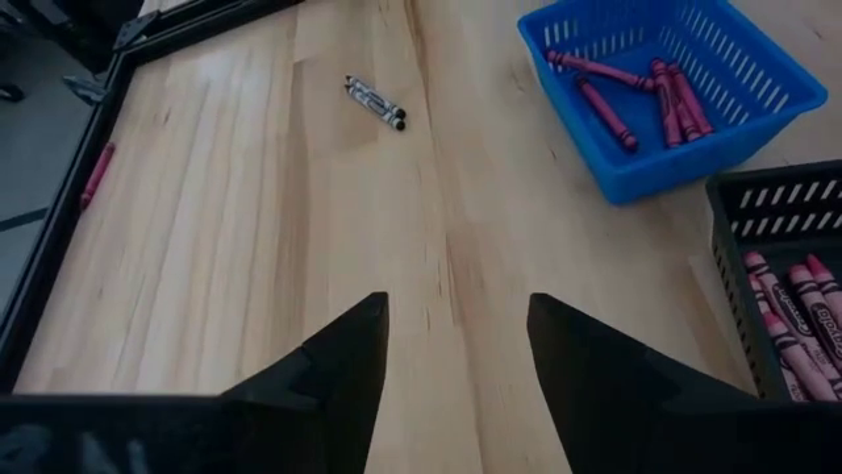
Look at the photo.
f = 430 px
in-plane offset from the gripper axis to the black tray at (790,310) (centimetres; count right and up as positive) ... 17, -5
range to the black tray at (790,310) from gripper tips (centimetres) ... 20
